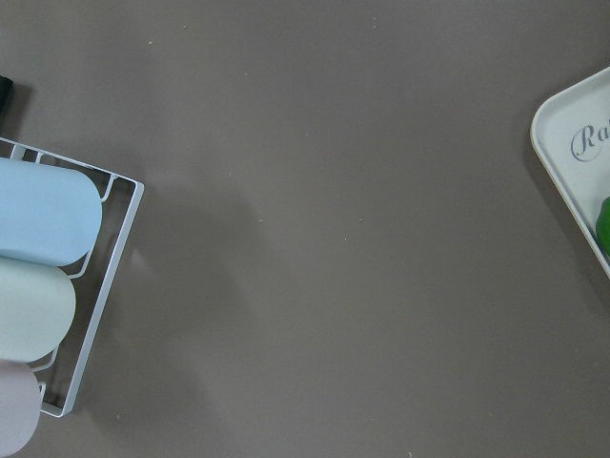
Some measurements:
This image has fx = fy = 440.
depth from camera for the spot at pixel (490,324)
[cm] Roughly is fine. 38 cm
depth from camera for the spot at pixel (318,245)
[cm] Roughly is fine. 39 cm
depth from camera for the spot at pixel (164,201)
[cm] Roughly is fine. 41 cm
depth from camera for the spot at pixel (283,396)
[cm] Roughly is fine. 39 cm
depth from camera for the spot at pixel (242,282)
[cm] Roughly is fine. 40 cm
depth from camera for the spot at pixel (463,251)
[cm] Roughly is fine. 38 cm
